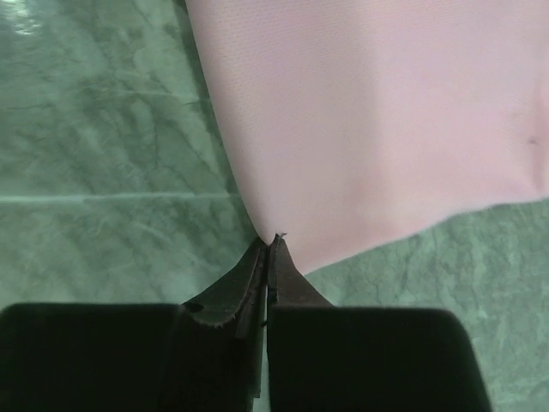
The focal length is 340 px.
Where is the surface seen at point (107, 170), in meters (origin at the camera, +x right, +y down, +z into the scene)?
(-0.068, -0.013, 0.132)

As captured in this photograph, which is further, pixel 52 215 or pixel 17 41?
pixel 52 215

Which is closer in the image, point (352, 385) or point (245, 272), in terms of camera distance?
point (352, 385)

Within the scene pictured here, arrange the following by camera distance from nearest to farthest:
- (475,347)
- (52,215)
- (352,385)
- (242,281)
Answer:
1. (352,385)
2. (242,281)
3. (52,215)
4. (475,347)

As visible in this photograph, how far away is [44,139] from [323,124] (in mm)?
109

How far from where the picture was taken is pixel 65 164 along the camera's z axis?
127 mm

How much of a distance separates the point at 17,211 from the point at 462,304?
261mm

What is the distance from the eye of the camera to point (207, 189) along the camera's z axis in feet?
0.482

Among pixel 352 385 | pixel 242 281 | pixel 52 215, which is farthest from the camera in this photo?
pixel 52 215

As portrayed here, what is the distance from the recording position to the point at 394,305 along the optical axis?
21.2 centimetres

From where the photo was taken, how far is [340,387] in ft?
0.096

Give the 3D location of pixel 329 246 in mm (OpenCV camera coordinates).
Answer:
(25, 22, 172)

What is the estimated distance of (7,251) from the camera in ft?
0.434

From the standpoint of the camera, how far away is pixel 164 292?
0.525 feet

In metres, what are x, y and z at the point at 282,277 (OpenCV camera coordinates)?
(0.000, 0.021, 0.097)

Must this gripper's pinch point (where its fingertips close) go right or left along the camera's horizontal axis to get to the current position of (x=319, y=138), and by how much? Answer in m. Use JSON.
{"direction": "right", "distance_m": 0.022}

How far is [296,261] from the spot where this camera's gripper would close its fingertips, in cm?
2.5

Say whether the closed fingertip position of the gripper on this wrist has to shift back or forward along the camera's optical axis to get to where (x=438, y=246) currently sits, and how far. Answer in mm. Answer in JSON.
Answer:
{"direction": "forward", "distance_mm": 55}

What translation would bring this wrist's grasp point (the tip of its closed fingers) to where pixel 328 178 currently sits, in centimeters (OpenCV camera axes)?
(2.8, -3.1, 0.9)

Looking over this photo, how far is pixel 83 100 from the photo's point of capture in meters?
0.120

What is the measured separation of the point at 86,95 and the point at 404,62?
13.0 centimetres

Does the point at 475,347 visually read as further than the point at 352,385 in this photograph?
Yes

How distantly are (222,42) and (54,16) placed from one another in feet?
0.179

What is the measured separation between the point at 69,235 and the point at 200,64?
3.42 inches

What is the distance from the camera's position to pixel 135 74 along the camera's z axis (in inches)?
4.81

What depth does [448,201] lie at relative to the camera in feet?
0.610

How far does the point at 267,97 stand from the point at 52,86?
0.251 ft
